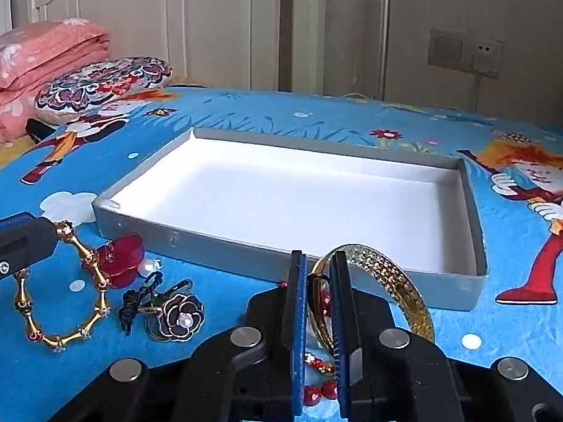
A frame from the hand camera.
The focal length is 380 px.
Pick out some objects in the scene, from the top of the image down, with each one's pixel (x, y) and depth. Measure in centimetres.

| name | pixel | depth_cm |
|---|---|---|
| colorful patterned pillow | [84, 90] | 75.2 |
| white shallow box | [238, 202] | 33.4 |
| black flower hair tie | [175, 314] | 19.9 |

